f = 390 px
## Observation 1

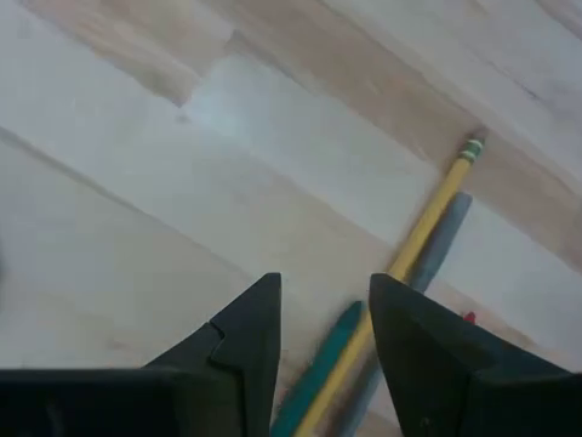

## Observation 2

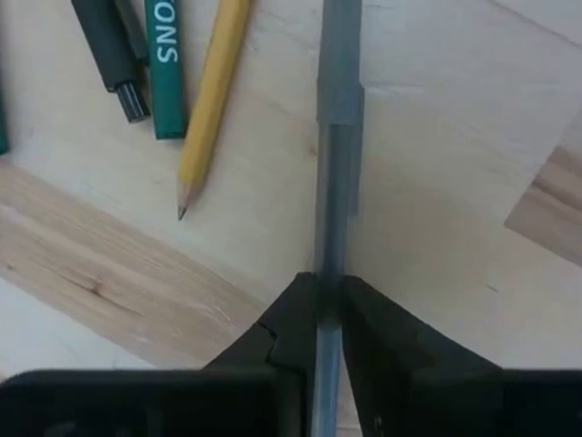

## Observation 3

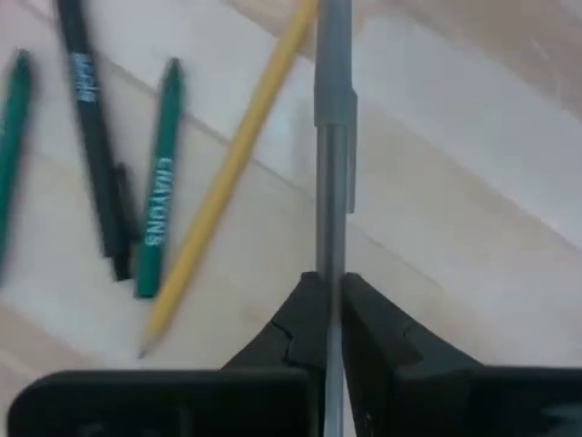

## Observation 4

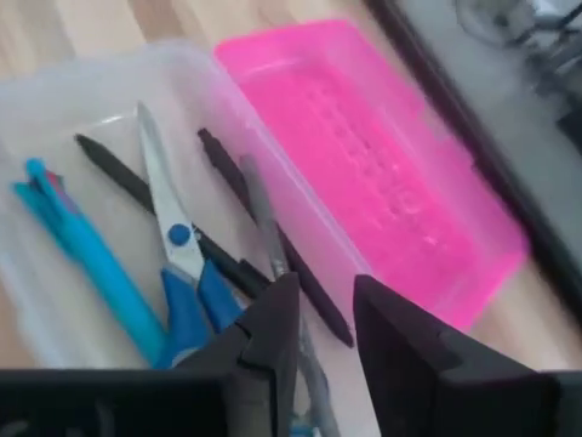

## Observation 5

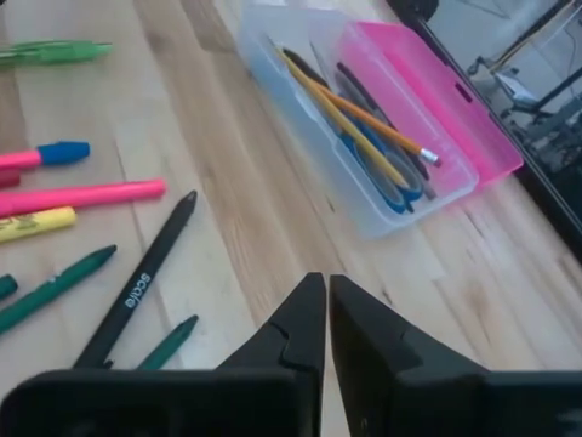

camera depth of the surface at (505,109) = 3.05 meters
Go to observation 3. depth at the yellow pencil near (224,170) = 0.15 meters
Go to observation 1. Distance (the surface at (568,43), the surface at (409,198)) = 0.13 meters
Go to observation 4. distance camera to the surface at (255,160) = 0.22 meters
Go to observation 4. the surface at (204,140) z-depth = 0.22 meters
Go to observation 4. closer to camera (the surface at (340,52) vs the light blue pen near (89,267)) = The light blue pen near (89,267)
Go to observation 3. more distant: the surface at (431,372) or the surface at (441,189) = The surface at (441,189)
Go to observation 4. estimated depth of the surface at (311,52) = 0.29 meters
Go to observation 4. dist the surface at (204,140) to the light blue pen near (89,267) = 0.09 meters
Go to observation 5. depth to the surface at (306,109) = 0.28 meters
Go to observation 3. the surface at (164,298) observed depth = 0.14 meters
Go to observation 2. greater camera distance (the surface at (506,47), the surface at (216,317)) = The surface at (216,317)
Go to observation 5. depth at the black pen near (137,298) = 0.18 meters
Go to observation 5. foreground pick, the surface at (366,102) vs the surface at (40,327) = The surface at (40,327)
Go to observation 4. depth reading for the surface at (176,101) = 0.22 meters
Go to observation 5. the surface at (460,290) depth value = 0.31 meters
